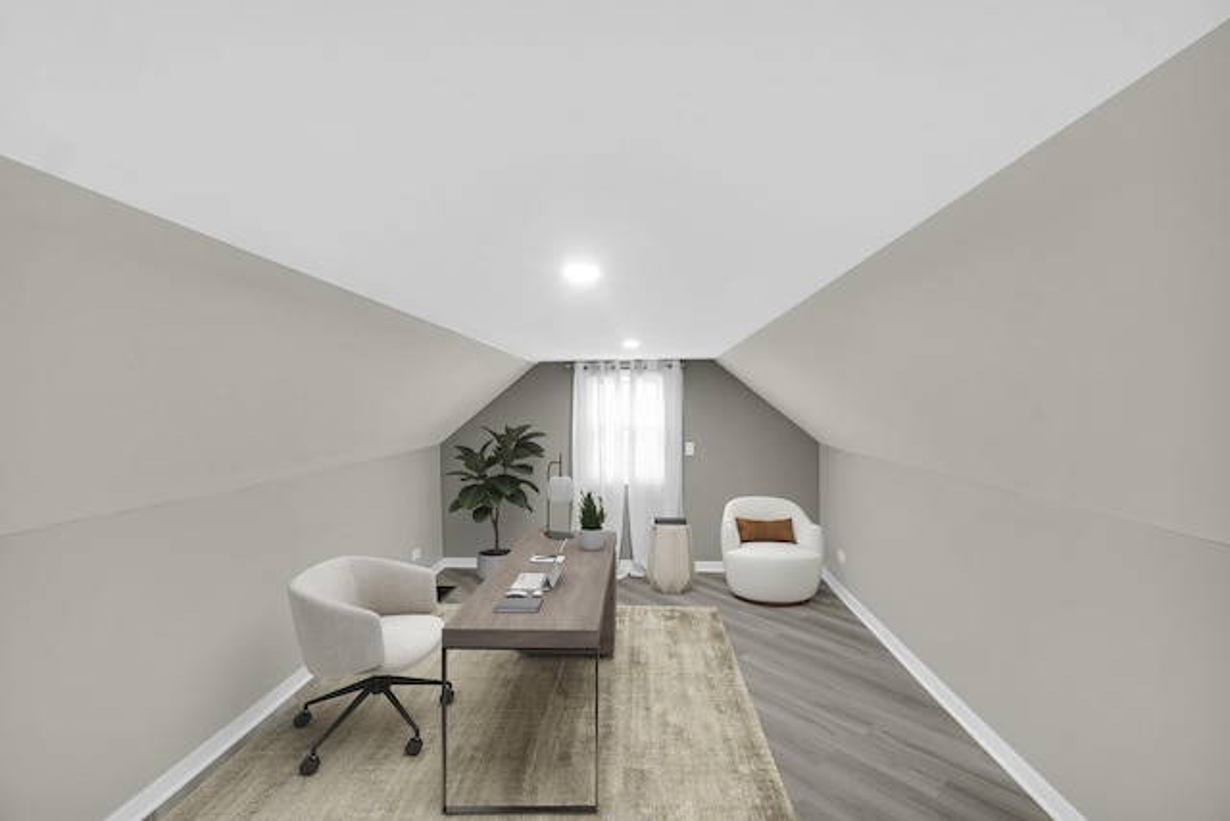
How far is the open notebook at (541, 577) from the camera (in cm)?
306.4
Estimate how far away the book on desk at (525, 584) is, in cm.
291.4
